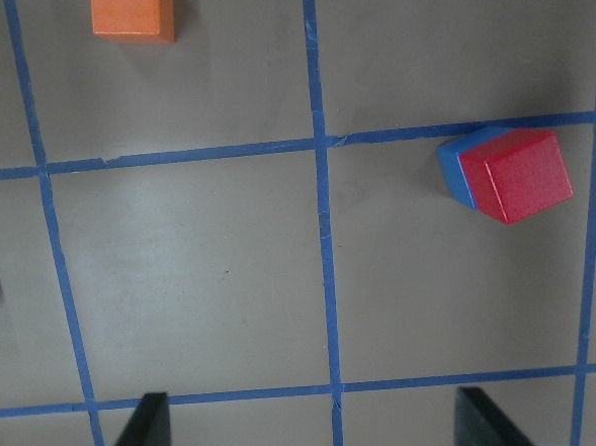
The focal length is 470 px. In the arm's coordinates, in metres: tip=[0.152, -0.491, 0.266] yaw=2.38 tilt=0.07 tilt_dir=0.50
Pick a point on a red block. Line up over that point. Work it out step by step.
Red block: at (516, 172)
Spot straight below the gripper: (294, 241)
Offset right in the image ≈ 0.149 m
Offset up in the image ≈ 0.064 m
Image right, in the arm's axes = (cos(yaw), sin(yaw)) = (cos(2.38), sin(2.38)) = (-0.724, 0.690)
Image up, in the arm's axes = (-sin(yaw), cos(yaw)) = (-0.690, -0.724)
Move = offset right × image right + offset up × image up = 0.149 × (-0.724, 0.690) + 0.064 × (-0.690, -0.724) = (-0.152, 0.056) m
New position = tip + move = (0.152, -0.491) + (-0.152, 0.056) = (0.000, -0.435) m
Distance to move = √((-0.152)² + 0.056²) = 0.162 m
Already lined up (within 0.02 m)? 0.162 ≥ 0.02, so no
